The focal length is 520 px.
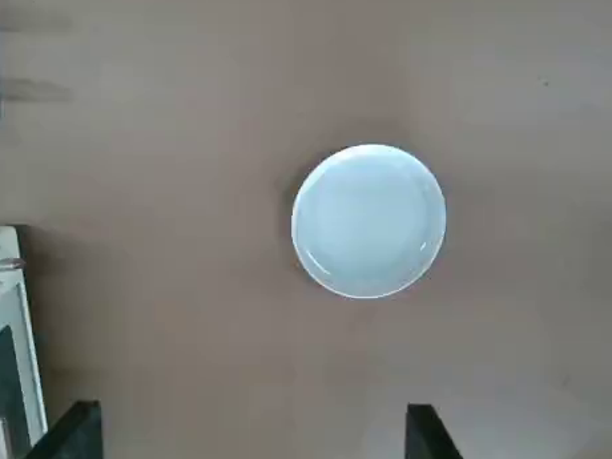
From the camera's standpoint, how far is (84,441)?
12.6cm

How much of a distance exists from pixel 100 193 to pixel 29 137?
9.6 centimetres

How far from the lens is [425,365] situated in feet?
2.23

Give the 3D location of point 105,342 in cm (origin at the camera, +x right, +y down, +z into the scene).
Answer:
(-24.6, 13.9, 62.0)

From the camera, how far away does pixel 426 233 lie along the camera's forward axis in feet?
2.07

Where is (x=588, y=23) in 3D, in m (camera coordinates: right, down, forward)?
(0.329, -0.240, 0.618)

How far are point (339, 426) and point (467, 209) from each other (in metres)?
0.33

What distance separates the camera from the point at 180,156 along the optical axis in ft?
1.93

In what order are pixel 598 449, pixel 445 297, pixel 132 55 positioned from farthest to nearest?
pixel 598 449, pixel 445 297, pixel 132 55

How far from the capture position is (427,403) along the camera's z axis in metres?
0.69

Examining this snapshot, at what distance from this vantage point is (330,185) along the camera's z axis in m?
0.61

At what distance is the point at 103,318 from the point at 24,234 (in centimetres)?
13.3

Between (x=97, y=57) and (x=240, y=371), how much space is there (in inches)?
16.00

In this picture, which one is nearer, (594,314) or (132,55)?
(132,55)

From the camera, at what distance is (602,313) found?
0.70 metres

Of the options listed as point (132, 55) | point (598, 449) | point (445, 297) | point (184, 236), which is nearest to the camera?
point (132, 55)

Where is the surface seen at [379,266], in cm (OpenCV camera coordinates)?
(9.0, 4.6, 63.8)

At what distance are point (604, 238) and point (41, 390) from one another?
2.426ft

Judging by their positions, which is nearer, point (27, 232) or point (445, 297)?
point (27, 232)

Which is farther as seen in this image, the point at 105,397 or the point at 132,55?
the point at 105,397

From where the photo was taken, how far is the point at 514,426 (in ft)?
2.36

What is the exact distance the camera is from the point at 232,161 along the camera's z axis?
597 millimetres

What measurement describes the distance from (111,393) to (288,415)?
0.23 m
